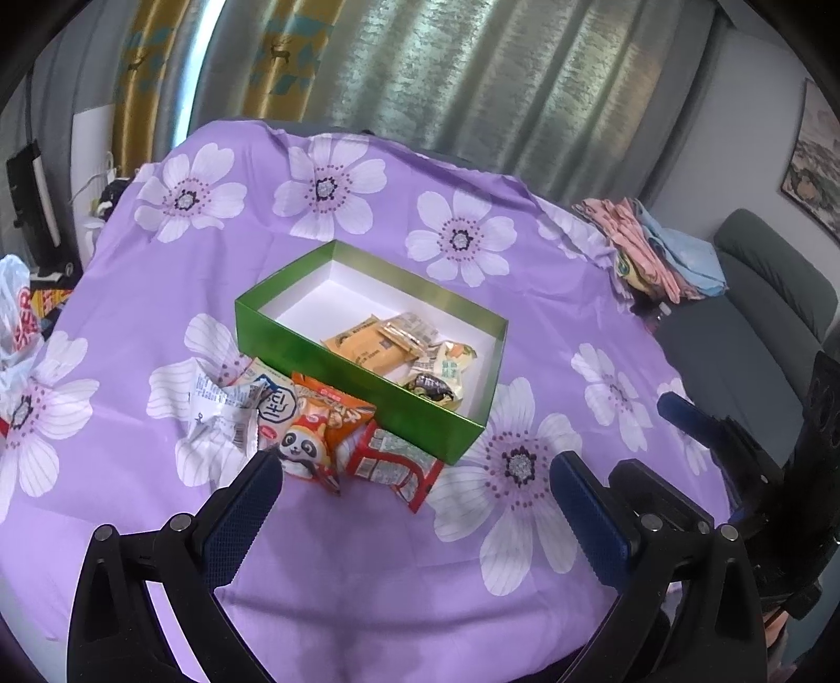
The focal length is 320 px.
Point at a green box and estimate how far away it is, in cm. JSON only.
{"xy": [325, 292], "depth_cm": 44.5}
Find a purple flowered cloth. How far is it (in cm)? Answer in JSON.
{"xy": [476, 587], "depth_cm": 22.1}
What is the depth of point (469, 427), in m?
0.271
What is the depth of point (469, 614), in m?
0.200
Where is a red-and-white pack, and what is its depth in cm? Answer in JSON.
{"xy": [383, 458], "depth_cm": 27.8}
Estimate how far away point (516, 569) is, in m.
0.240
